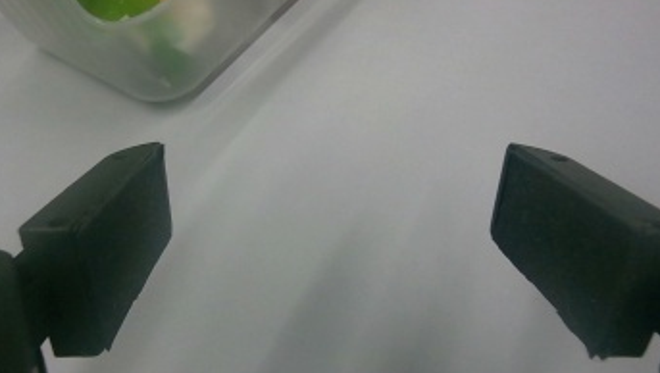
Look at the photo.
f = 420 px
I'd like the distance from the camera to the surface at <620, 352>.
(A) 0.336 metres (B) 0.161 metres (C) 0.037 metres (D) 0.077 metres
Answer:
(D) 0.077 metres
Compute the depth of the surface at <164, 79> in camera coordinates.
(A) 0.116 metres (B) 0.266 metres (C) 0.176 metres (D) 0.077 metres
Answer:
(C) 0.176 metres
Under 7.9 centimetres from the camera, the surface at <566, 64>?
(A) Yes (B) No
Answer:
(B) No
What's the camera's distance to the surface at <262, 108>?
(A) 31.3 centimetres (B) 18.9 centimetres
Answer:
(B) 18.9 centimetres
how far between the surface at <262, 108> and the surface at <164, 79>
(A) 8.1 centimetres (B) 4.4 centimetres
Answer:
(B) 4.4 centimetres
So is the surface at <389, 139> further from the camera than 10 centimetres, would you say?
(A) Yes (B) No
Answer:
(A) Yes
